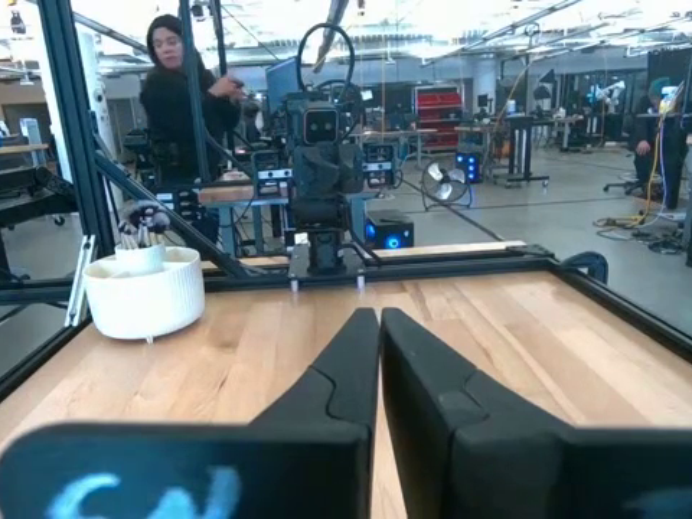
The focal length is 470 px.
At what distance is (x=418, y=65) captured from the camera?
3.942 m

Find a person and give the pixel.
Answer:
(175, 87)

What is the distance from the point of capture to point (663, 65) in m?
3.344

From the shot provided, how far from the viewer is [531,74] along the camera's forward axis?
4087mm

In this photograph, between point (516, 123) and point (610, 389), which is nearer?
point (610, 389)

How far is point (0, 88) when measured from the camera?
337.7 centimetres

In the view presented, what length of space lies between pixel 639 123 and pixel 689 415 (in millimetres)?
3937

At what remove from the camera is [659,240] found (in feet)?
10.228

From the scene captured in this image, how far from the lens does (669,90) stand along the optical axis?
320.0 cm

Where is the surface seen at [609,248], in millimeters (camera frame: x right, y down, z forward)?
(1782, -74, 3204)

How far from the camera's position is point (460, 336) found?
56.7 cm

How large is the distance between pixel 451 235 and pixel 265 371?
282.1 centimetres

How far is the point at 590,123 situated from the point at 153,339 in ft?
14.952

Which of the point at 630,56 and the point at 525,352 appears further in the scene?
the point at 630,56

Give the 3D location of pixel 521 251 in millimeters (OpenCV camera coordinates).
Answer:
(303, -14, 818)

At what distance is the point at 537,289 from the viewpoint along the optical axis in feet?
2.308

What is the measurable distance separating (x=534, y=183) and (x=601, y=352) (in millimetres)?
4080

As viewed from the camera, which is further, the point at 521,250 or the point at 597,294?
the point at 521,250

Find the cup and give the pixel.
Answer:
[146, 293]
